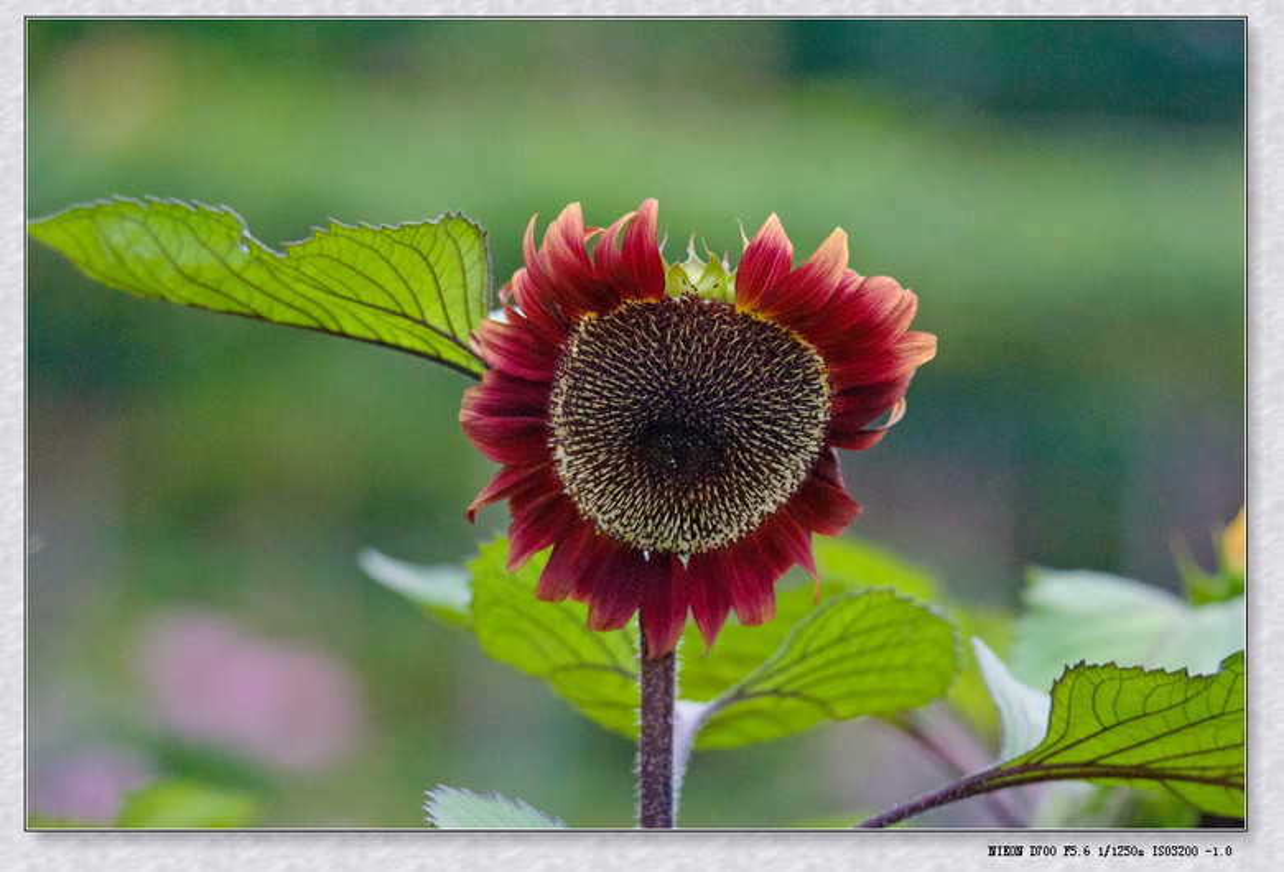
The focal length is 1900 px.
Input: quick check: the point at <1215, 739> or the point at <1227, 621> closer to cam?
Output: the point at <1215, 739>
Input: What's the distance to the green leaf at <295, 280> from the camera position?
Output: 60 cm
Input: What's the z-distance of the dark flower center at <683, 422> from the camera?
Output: 60 cm
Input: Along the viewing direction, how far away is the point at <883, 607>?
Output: 64 cm
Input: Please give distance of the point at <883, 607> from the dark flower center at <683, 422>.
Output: 10 cm
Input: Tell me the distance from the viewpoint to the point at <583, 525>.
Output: 62 cm
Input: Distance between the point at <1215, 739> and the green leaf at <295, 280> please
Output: 33 cm
